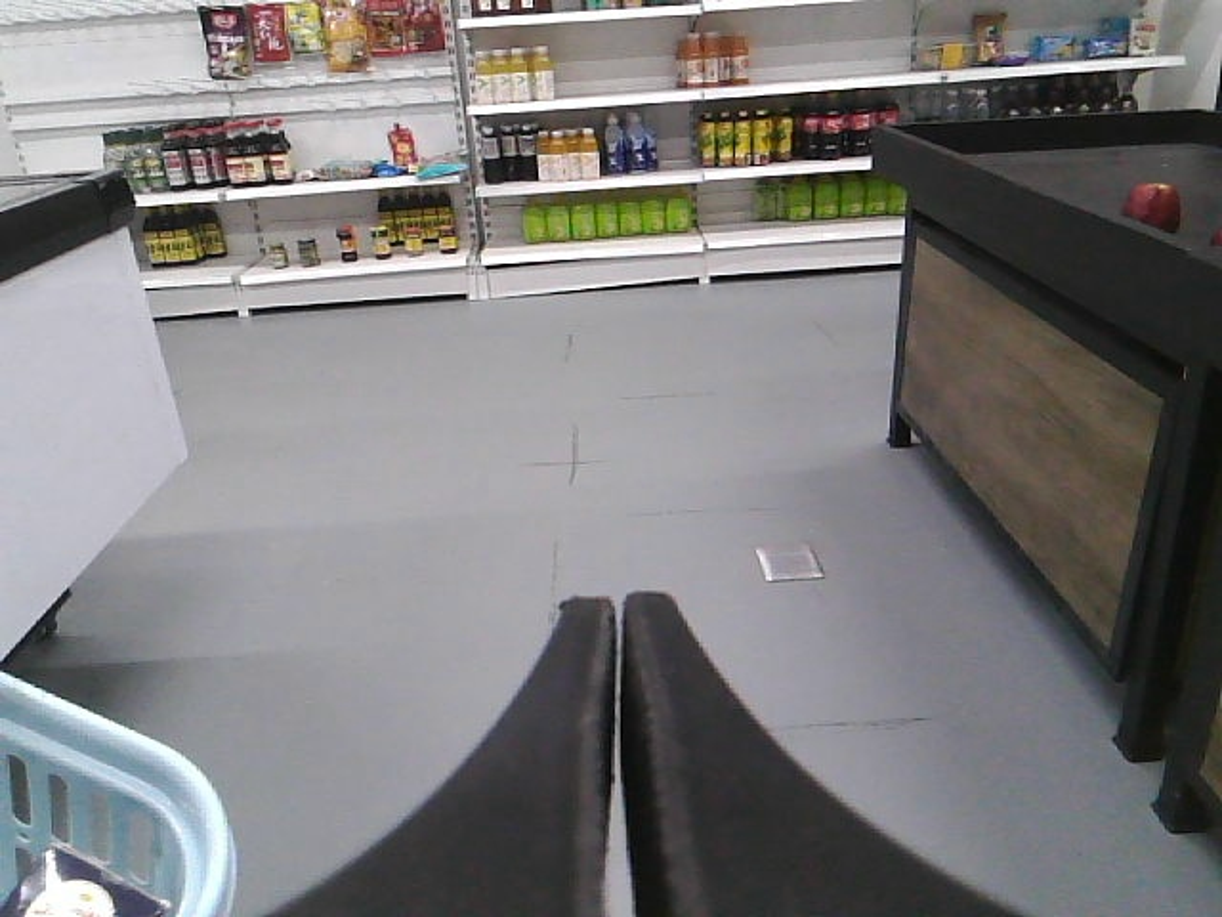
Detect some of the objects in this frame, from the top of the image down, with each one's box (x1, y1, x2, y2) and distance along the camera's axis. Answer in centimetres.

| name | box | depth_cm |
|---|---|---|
| green bottle | [813, 176, 840, 220] | 389.3 |
| green bottle | [785, 180, 813, 222] | 392.0 |
| green bottle | [754, 180, 779, 222] | 395.2 |
| red apple | [1123, 183, 1182, 233] | 128.8 |
| green bottle | [664, 195, 693, 233] | 389.6 |
| green bottle | [640, 197, 666, 235] | 387.9 |
| green bottle | [617, 197, 643, 237] | 387.8 |
| green bottle | [596, 199, 621, 239] | 390.0 |
| green bottle | [571, 199, 596, 241] | 386.9 |
| green bottle | [546, 201, 571, 243] | 386.8 |
| green bottle | [523, 204, 548, 245] | 389.1 |
| light blue plastic basket | [0, 672, 235, 917] | 33.1 |

